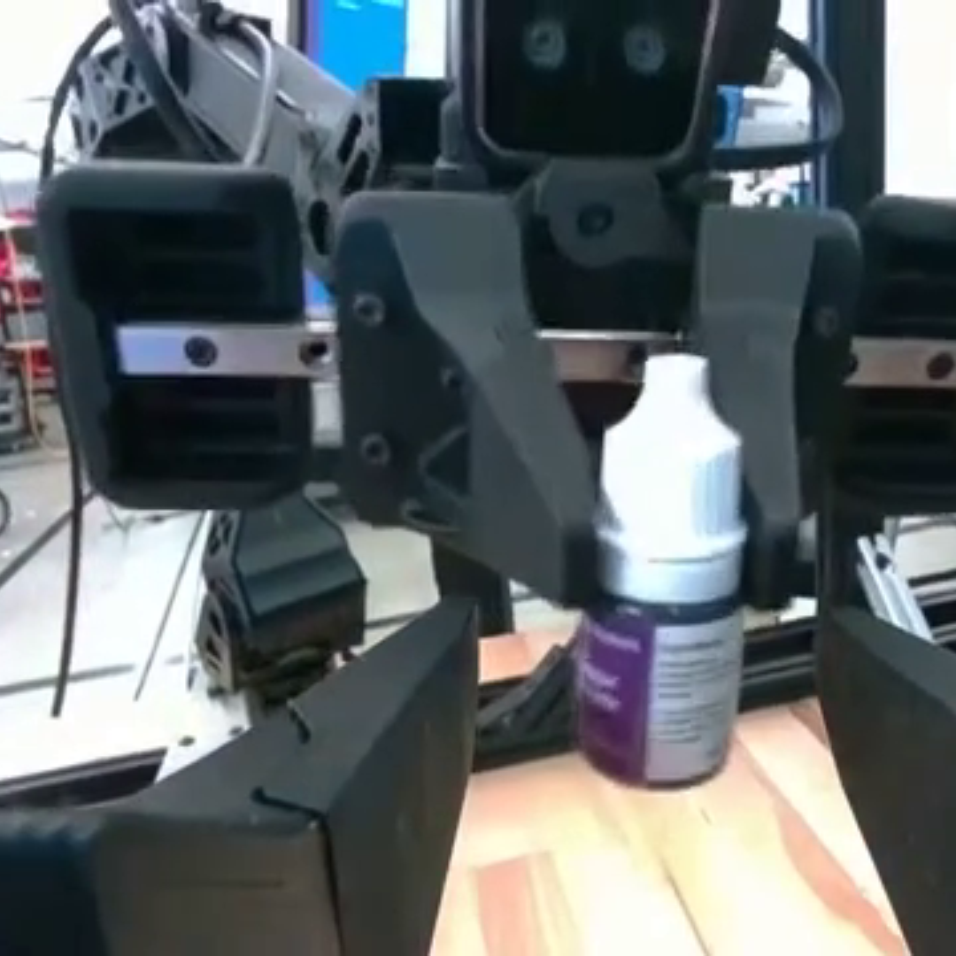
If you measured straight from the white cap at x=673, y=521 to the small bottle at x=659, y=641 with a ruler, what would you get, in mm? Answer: 13 millimetres
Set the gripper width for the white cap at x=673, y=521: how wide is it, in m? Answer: 0.015 metres
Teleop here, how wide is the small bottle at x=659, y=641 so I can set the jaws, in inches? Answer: 0.6 inches
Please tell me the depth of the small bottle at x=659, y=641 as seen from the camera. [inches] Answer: 3.5 inches
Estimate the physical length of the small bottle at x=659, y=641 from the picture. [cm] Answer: 4.7 centimetres
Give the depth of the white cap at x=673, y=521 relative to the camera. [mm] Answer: 89 millimetres
